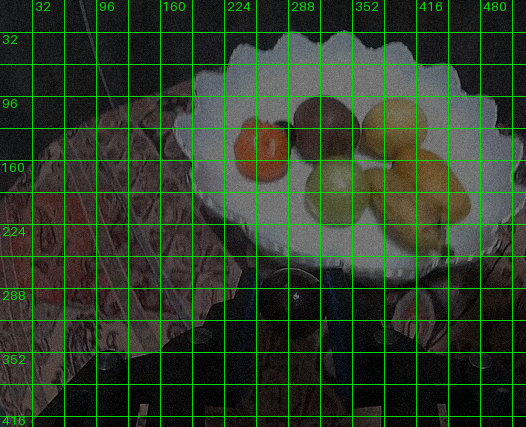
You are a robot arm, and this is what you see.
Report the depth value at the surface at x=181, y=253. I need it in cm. 23.4
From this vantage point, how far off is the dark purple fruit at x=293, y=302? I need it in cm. 10.7
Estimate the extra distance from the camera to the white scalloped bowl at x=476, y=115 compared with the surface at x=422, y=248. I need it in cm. 6.0
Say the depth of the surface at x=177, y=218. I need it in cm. 25.4
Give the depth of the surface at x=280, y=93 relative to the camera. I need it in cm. 30.7
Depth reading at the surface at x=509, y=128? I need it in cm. 33.8
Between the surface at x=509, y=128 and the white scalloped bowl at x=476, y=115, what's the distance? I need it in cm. 17.5
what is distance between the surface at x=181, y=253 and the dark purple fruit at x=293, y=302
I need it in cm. 14.6
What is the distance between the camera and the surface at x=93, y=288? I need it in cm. 21.5
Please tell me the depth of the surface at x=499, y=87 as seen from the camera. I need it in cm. 32.2
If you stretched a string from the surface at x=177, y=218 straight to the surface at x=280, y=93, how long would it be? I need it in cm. 16.2
